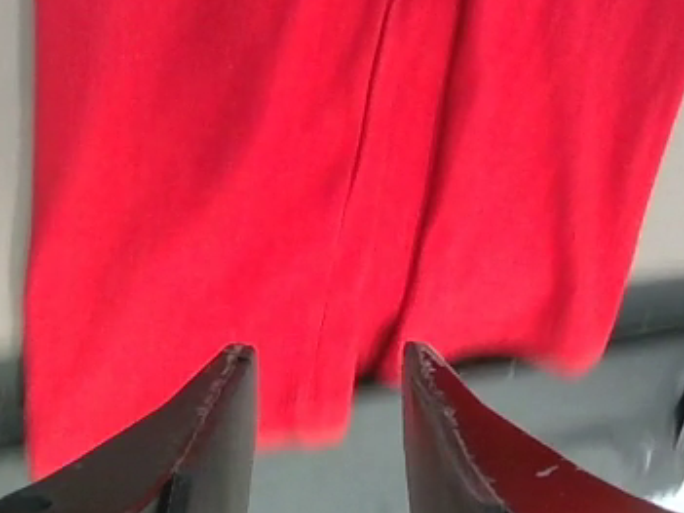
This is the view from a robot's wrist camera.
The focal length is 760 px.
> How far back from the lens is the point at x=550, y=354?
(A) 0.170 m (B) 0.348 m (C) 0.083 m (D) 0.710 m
B
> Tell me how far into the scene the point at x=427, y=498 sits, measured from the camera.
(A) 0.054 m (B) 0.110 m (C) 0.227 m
B
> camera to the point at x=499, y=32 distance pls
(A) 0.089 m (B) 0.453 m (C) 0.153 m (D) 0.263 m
D
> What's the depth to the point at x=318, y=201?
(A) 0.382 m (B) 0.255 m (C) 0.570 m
B
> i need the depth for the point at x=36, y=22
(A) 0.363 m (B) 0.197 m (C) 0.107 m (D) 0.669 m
B
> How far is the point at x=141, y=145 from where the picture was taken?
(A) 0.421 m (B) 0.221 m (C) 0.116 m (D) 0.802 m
B
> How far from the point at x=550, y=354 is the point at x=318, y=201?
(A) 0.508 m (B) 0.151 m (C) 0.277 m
B
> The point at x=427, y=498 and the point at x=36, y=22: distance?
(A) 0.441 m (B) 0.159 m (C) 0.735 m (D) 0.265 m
B
